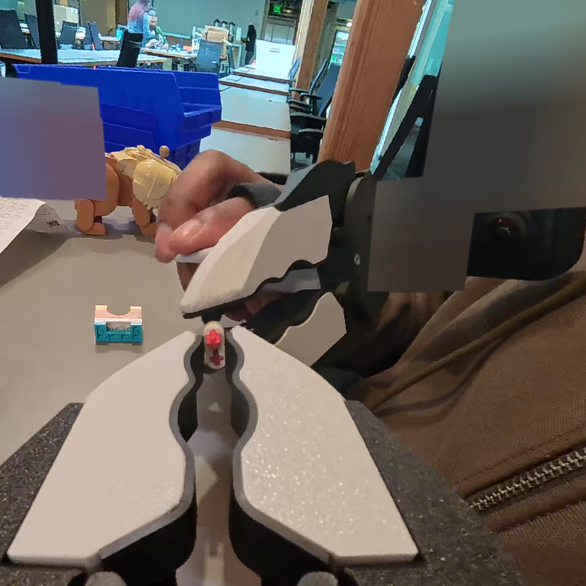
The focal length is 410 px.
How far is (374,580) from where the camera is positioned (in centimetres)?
5.7

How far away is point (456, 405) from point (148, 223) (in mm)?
351

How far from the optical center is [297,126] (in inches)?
100.74

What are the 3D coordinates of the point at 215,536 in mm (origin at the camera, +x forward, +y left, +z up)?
(167, 35, -109)

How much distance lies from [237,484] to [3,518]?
40 millimetres

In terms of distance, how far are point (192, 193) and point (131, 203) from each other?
27.1 centimetres

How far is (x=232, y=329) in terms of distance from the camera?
0.405 feet

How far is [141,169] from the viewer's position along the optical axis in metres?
0.41

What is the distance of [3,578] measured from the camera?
4.7 cm

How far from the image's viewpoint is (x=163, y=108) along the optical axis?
662 millimetres

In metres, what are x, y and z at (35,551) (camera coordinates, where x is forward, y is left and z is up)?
(0.051, 0.039, -0.039)

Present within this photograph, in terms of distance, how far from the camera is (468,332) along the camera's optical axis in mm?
235

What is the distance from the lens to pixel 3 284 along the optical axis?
0.990 feet

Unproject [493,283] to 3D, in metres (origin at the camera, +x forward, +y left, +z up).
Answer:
(0.259, -0.107, 0.002)

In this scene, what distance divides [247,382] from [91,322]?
9.15 inches

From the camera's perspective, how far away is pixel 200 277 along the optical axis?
0.14 meters

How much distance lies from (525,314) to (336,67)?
5312 millimetres
